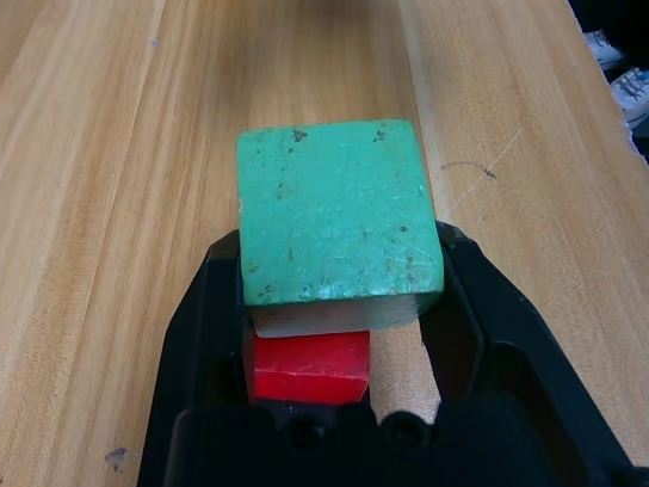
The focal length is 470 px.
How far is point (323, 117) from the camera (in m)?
0.224
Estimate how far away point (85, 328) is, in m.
0.178
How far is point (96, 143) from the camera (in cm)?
22.6
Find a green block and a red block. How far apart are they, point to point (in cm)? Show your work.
Green block: at (339, 213), depth ≈ 9.6 cm
Red block: at (309, 365), depth ≈ 12.6 cm
Gap across the image ≈ 4.1 cm
Depth gap = 12.6 − 9.6 = 3.0 cm
Distance = √(gap across the image² + depth gap²) = √(4.1² + 3.0²) = 5.1 cm
